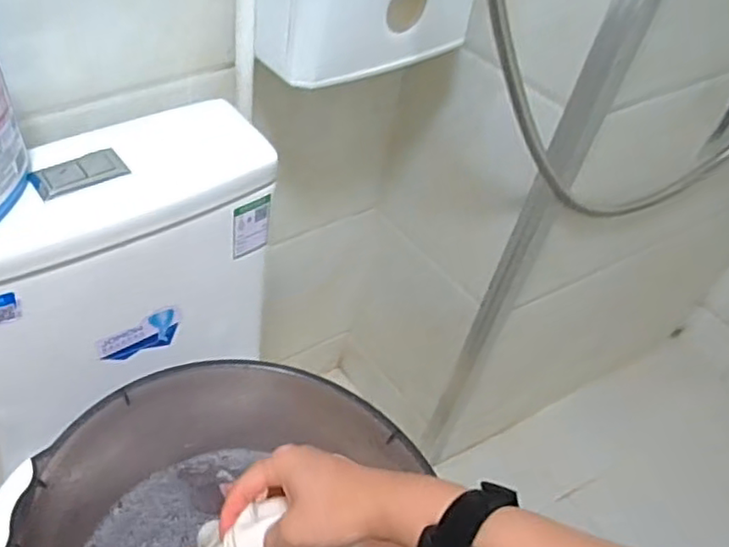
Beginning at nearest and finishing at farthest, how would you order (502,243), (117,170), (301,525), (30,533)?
(301,525), (30,533), (117,170), (502,243)

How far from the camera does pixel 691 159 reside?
1.009m

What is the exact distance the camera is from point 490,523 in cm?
37.5

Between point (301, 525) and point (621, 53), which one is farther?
point (621, 53)

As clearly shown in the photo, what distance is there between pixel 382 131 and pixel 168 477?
59.0 centimetres

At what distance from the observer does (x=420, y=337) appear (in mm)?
1128

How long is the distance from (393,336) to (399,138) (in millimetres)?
364

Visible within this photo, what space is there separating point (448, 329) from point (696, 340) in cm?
69.1

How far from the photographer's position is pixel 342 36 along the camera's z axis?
665 millimetres

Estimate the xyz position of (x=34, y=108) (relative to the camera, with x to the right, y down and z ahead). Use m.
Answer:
(-0.328, -0.165, 0.610)

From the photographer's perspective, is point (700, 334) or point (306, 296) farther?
point (700, 334)

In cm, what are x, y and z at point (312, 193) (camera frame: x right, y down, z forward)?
(-8.9, -12.1, 102.9)

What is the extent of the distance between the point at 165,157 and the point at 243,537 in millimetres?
343

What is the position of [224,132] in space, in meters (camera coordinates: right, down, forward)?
(-0.140, -0.136, 0.634)

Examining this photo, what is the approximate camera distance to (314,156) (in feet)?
3.259

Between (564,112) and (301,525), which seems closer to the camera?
(301,525)

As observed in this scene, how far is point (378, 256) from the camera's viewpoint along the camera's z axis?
1.148 m

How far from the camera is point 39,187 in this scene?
1.756ft

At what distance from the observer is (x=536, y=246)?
0.906 m

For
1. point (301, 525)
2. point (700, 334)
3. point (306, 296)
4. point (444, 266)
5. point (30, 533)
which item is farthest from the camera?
point (700, 334)

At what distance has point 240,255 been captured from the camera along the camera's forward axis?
0.670 metres

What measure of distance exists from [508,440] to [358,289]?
40.8 centimetres

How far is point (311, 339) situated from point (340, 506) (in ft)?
2.746
